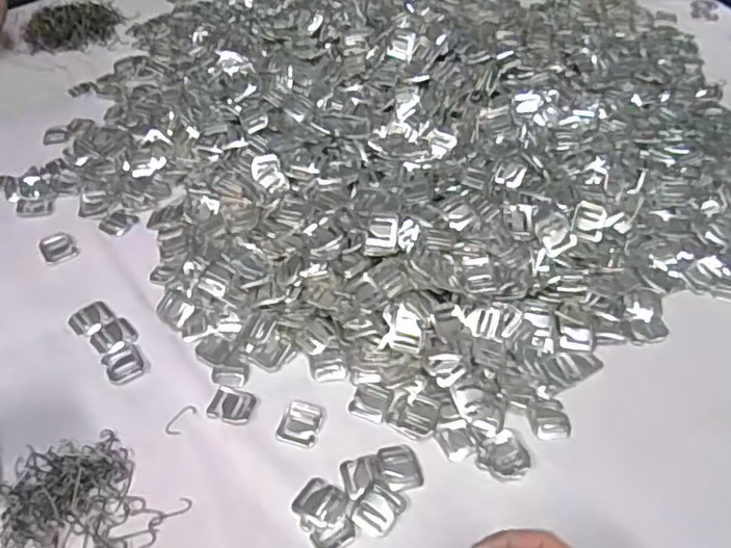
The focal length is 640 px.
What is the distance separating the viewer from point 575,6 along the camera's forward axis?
0.982m

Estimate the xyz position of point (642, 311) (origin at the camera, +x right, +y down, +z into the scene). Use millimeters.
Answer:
(254, 34, 595)

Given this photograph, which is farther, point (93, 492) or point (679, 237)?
point (679, 237)

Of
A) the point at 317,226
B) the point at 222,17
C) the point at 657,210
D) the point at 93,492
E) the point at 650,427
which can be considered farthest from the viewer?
the point at 222,17

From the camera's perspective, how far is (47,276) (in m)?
0.605

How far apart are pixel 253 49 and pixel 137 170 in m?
0.208

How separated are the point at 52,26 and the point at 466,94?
591mm

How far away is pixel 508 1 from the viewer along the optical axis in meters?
1.007

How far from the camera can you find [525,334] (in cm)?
55.7

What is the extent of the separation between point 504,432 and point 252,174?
363 millimetres

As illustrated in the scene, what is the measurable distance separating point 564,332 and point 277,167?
1.089 feet

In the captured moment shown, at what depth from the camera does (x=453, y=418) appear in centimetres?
51.4

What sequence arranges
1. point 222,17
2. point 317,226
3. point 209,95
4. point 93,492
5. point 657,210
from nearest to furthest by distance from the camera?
point 93,492, point 317,226, point 657,210, point 209,95, point 222,17

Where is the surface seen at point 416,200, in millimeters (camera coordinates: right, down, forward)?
(48, -70, 605)

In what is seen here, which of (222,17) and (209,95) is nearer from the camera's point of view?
(209,95)

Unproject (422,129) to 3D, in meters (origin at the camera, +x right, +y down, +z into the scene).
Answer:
(0.062, -0.158, 0.698)

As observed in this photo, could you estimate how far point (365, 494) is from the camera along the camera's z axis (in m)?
0.474

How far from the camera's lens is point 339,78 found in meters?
0.745

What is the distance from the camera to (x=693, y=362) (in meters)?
0.573

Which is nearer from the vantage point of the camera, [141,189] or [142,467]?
[142,467]

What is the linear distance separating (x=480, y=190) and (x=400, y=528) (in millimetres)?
314

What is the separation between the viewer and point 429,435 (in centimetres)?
50.8

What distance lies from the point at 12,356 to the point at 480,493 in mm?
404
